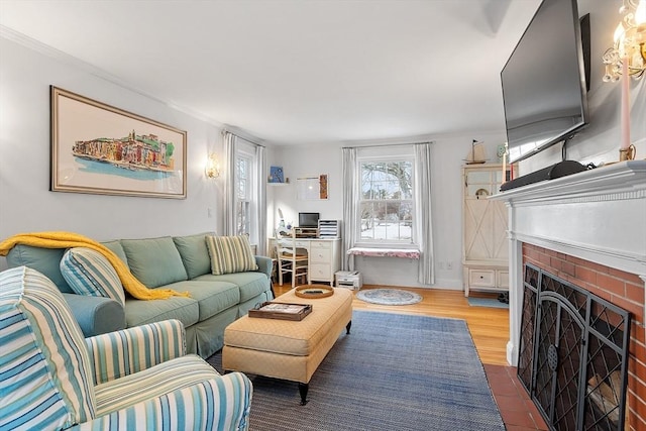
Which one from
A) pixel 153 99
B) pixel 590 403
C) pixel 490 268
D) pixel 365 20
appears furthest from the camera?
pixel 490 268

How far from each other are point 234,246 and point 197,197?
83 cm

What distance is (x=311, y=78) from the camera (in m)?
2.92

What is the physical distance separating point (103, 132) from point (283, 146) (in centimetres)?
325

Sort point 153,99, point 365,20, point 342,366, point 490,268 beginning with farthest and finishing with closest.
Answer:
1. point 490,268
2. point 153,99
3. point 342,366
4. point 365,20

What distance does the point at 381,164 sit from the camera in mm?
5414

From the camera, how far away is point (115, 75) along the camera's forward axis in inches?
111

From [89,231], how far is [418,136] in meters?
4.30

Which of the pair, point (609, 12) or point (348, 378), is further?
point (348, 378)

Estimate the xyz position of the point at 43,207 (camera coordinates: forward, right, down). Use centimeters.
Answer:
(240, -199, -6)

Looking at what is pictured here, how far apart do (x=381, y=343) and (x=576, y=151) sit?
6.72 feet

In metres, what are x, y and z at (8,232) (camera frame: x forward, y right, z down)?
(2.20, -2.05, 0.11)

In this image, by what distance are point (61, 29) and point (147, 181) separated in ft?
4.63

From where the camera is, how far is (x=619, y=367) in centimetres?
117

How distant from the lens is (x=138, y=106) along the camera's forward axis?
318cm

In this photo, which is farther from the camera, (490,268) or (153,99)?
(490,268)

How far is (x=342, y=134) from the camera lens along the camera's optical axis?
4.99 meters

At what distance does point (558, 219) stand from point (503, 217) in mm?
3284

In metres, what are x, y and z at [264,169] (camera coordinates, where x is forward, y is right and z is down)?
(5.35, -0.92, -0.74)

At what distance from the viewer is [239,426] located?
3.60 ft

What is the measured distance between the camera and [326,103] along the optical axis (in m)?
3.59

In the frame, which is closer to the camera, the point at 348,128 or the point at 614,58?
the point at 614,58

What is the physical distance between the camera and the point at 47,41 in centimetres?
229
